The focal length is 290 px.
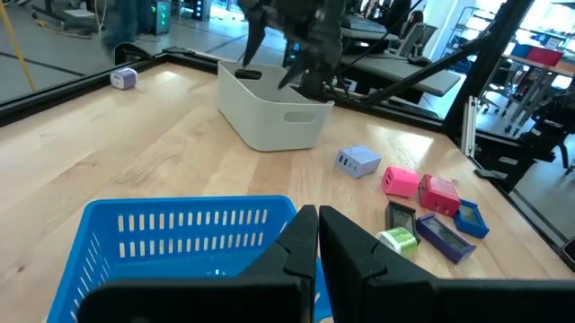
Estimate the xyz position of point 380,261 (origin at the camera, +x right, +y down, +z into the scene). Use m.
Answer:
(0.020, 0.022, 0.065)

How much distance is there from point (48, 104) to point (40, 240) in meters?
0.260

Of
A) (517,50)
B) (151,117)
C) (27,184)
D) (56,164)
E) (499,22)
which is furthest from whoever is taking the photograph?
(517,50)

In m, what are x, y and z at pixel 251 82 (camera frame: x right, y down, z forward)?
(-0.077, -0.162, 0.573)

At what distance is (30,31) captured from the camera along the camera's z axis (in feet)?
10.395

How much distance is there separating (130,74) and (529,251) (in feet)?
2.216

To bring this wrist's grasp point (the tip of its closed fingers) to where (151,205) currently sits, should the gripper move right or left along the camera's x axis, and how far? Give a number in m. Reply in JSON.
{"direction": "left", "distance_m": 0.115}

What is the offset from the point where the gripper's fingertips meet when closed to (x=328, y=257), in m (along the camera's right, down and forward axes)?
(0.002, 0.010, -0.021)

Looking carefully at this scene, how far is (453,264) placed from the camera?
32.7 cm

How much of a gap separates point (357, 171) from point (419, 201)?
0.100 meters

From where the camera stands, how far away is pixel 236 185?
357 millimetres

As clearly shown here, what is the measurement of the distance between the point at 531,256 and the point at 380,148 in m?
0.280

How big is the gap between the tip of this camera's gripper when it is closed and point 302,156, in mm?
353

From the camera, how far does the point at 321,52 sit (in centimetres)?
43.5

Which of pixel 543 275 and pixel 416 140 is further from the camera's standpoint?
pixel 416 140

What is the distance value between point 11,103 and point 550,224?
119.40 inches

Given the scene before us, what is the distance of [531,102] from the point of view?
11.560 ft

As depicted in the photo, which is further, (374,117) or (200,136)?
(374,117)

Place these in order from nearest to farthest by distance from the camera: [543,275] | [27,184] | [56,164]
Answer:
[27,184] < [56,164] < [543,275]

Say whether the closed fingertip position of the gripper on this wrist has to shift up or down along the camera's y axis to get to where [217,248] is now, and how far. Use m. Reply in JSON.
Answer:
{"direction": "down", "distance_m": 0.057}

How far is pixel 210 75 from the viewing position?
704mm

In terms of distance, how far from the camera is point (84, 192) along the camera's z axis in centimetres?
28.8

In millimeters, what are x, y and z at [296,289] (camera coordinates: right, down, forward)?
(1, 15, 35)

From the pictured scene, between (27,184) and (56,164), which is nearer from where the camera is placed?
(27,184)

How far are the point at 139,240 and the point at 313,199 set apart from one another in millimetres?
205

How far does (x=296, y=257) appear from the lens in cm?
6.6

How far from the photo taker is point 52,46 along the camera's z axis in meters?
2.981
